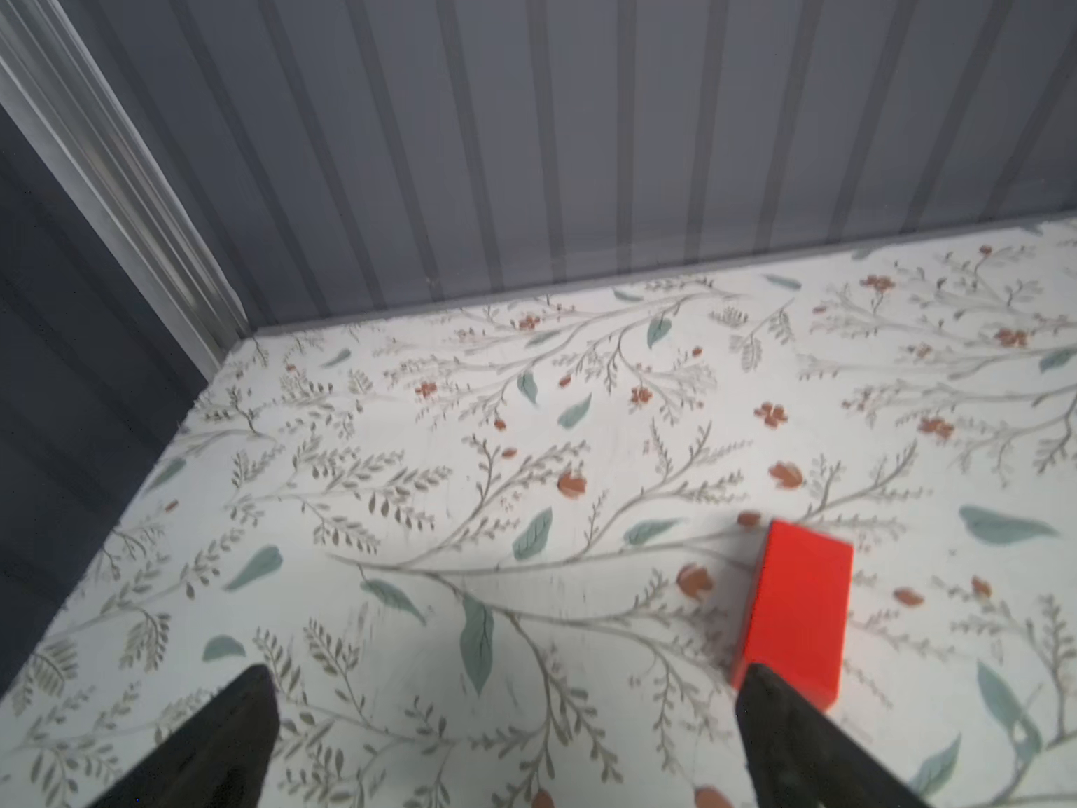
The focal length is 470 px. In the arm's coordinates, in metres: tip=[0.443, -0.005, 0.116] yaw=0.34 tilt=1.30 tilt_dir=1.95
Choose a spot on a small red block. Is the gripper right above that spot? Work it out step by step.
Small red block: at (800, 603)
Going straight down, the gripper lands at: (550, 804)
Offset right in the image ≈ 0.097 m
Offset up in the image ≈ 0.046 m
Image right, in the arm's axes = (cos(yaw), sin(yaw)) = (cos(0.34), sin(0.34)) = (0.943, 0.333)
Image up, in the arm's axes = (-sin(yaw), cos(yaw)) = (-0.333, 0.943)
Move = offset right × image right + offset up × image up = 0.097 × (0.943, 0.333) + 0.046 × (-0.333, 0.943) = (0.076, 0.076) m
New position = tip + move = (0.443, -0.005) + (0.076, 0.076) = (0.519, 0.071) m
Distance to move = √(0.076² + 0.076²) = 0.107 m
Lined up (within 0.02 m)? 0.107 ≥ 0.02, so no
